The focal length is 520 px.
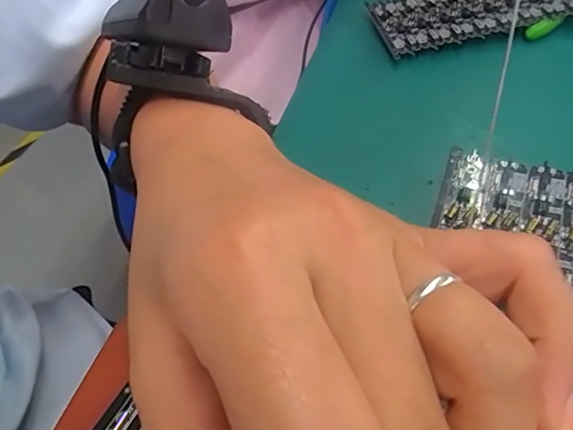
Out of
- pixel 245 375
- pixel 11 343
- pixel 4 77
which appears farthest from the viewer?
pixel 11 343

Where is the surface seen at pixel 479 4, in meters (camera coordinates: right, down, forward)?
(0.136, -0.148, 0.354)

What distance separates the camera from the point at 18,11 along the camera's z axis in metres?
0.241

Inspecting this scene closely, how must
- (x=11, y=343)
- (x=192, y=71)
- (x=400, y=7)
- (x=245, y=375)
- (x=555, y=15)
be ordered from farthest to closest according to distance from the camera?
(x=400, y=7) → (x=555, y=15) → (x=11, y=343) → (x=192, y=71) → (x=245, y=375)

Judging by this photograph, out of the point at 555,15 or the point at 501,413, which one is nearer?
the point at 501,413

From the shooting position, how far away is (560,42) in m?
0.333

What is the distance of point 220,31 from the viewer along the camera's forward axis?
0.593 ft

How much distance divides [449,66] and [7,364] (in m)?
0.318

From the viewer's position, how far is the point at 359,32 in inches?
14.92

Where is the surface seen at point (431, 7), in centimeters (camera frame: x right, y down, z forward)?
(10.5, -15.0, 36.4)

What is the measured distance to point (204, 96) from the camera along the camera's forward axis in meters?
0.196

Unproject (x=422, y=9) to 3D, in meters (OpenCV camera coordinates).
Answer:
(0.099, -0.149, 0.365)

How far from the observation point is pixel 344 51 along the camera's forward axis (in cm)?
37.9

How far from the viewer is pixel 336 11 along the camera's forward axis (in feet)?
1.399

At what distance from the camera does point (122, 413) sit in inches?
5.95

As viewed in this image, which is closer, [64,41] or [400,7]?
[64,41]

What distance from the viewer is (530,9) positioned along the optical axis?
0.341 m

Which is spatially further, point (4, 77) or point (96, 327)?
point (96, 327)

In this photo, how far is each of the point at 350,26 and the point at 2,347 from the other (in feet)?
1.035

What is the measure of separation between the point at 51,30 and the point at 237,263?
212 mm

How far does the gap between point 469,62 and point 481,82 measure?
0.016m

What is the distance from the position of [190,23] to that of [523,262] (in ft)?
0.426
